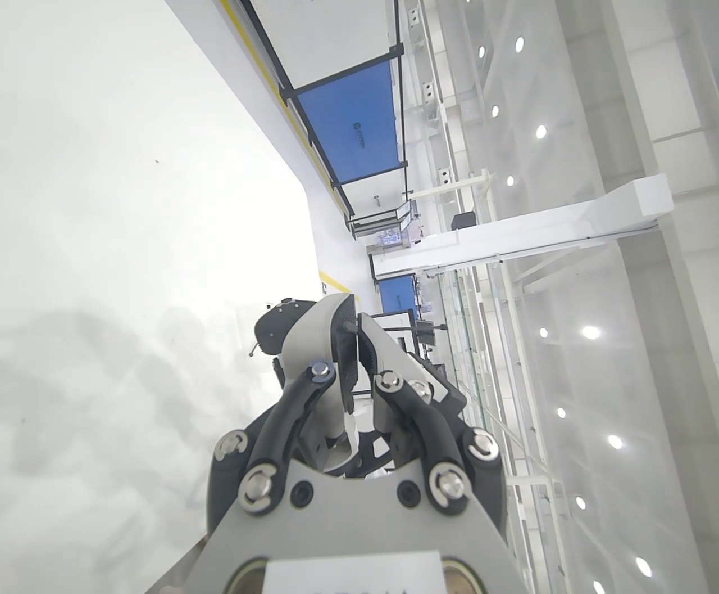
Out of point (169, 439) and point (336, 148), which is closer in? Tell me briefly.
Looks like point (169, 439).
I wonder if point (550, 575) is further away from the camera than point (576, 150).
Yes
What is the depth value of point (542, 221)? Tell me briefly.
2.98 meters from the camera.
